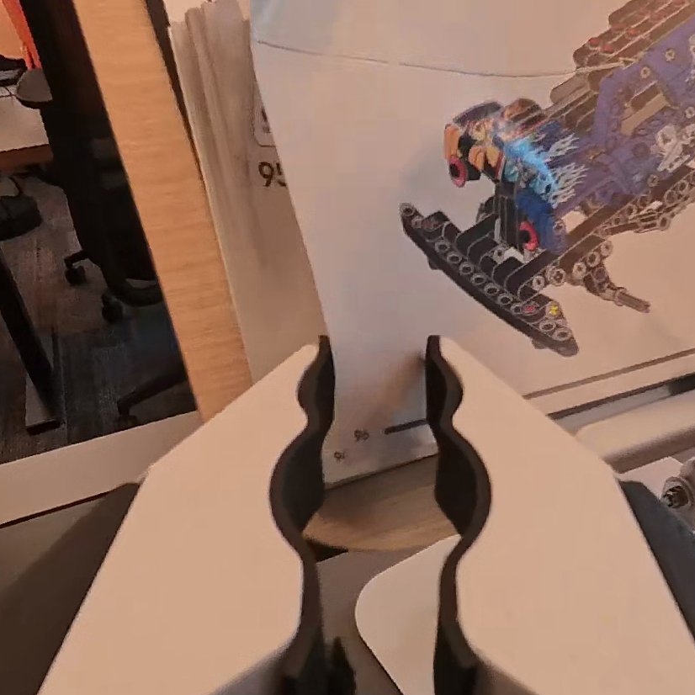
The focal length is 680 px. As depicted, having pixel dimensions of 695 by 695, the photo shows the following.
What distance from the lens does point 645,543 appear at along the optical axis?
8.0cm

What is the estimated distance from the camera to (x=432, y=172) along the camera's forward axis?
0.175 metres

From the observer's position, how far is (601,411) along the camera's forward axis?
0.170 meters

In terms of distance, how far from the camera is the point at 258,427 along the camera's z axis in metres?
0.105

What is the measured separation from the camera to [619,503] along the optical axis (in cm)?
8.7

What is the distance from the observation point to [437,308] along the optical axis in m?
0.163

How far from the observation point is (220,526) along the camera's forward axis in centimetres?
8.6

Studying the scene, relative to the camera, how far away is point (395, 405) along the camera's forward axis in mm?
155
